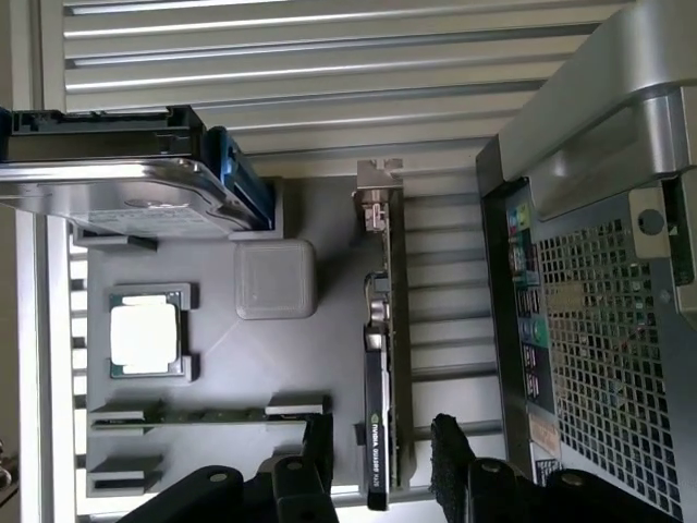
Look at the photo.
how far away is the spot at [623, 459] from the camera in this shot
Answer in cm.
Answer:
That's 17.9 cm.
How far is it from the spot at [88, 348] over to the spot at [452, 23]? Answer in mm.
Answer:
Roughly 345 mm.
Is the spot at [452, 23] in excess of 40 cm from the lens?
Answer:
No.
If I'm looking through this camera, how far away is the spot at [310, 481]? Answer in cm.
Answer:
Around 9.7 cm.
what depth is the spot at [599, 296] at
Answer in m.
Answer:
Its depth is about 0.189 m.
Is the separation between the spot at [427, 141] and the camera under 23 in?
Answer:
Yes.
